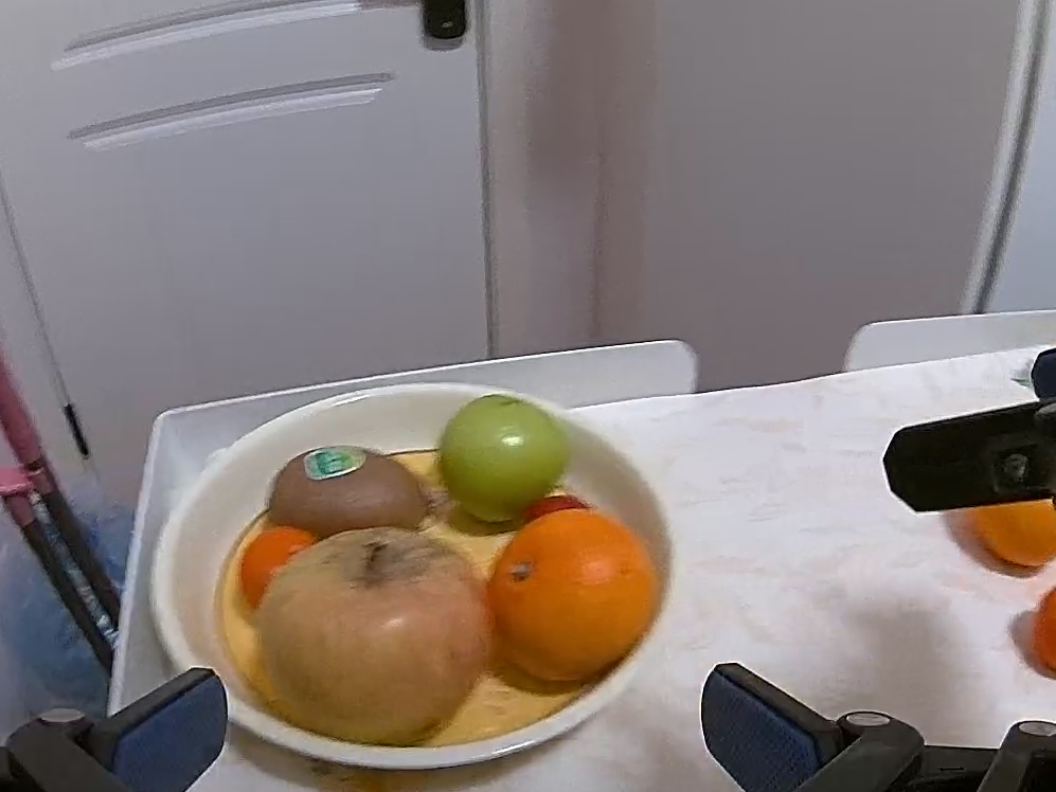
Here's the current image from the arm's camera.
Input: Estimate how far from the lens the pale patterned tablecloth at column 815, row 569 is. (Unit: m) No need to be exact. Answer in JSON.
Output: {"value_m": 0.31}
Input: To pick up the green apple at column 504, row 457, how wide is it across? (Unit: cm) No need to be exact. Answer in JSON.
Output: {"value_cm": 5}
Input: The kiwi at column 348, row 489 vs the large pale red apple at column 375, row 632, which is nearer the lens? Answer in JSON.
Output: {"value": "large pale red apple"}
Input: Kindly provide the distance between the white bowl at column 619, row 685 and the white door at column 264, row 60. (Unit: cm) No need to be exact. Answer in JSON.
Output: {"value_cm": 106}
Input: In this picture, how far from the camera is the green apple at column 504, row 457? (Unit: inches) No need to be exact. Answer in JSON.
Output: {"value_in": 12}
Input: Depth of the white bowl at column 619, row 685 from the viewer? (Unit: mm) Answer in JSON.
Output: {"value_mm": 237}
